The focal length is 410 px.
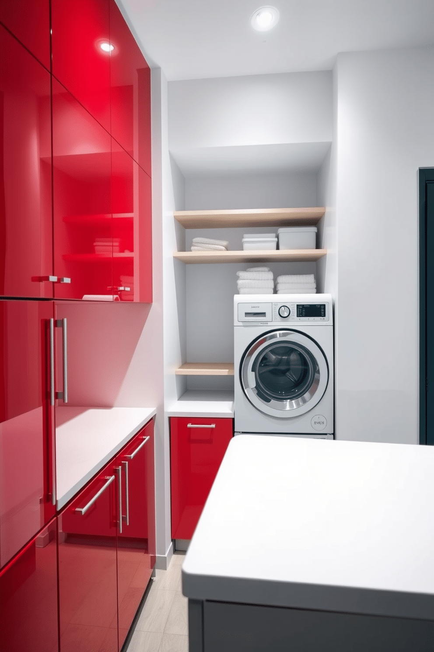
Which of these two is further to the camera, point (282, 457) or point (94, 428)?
point (94, 428)

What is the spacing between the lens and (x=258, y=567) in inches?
26.3

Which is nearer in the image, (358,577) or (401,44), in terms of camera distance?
(358,577)

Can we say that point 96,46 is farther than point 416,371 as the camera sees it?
No

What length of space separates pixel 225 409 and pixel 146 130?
1.65 metres

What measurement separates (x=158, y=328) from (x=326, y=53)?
1.78 meters

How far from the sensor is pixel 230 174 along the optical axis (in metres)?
3.01

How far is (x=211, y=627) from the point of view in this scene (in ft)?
2.28

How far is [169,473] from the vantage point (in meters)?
2.40

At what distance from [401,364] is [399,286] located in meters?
0.43

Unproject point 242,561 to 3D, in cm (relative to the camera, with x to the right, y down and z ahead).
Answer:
(4, 39, 68)

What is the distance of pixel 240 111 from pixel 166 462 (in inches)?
83.7

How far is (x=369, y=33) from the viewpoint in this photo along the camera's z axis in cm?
210

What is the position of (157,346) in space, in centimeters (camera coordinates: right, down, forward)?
(-34, 12, 235)

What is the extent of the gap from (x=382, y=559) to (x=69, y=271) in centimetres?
112

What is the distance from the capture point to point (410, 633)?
0.65 m

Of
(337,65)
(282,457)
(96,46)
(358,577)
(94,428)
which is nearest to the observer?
(358,577)

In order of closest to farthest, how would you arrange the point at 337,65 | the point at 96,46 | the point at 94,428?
the point at 96,46 → the point at 94,428 → the point at 337,65

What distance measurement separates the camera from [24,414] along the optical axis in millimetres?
1009

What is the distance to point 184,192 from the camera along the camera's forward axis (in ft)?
10.1

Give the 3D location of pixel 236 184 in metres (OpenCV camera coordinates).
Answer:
(0.15, -1.05, 3.06)

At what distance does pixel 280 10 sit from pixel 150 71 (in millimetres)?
807

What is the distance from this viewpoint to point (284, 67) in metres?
2.39
